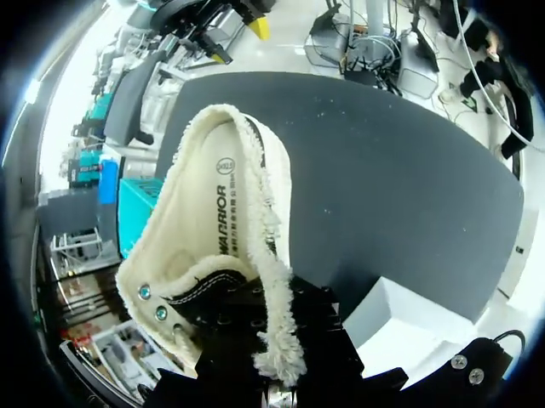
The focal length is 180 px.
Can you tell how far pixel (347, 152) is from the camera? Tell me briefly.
Looking through the camera, pixel (347, 152) is about 31.5 centimeters away.

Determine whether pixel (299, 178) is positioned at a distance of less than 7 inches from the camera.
no

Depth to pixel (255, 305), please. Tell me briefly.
From where the picture was taken, pixel (255, 305) is about 7.3 centimeters away.

